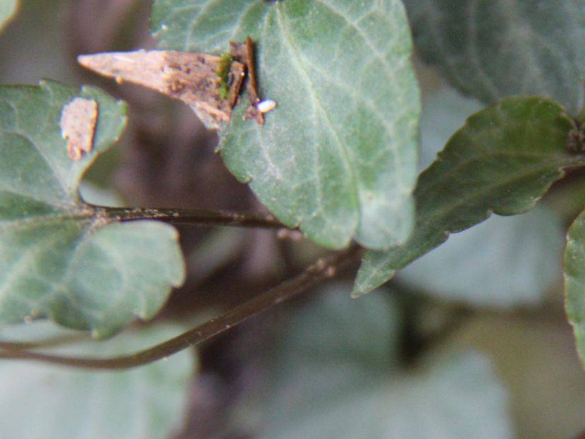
(1) The brown dead leaf fragment at (177, 78) — depth (cm)?
Solution: ~10.1 cm
(2) How far does the camera sit from the reddish-brown stem at (175, 344) (cm)?
Solution: ~10.4 cm
(3) In the real world, how long is the brown dead leaf fragment at (177, 78) (cm)?
Solution: ~1.3 cm
